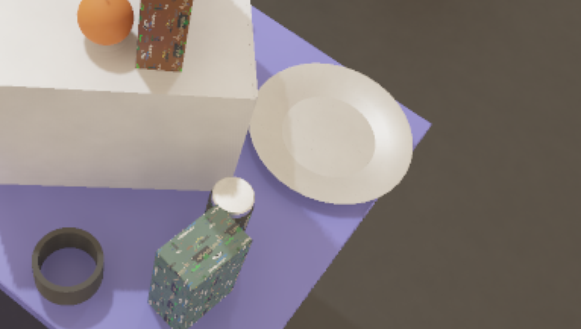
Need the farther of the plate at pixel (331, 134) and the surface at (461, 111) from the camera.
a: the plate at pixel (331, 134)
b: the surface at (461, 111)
b
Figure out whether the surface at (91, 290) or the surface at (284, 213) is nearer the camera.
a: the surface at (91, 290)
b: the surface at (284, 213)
a
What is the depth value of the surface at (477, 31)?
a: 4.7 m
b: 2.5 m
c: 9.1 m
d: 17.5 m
b
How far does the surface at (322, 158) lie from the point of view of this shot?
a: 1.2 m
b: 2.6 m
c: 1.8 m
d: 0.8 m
a
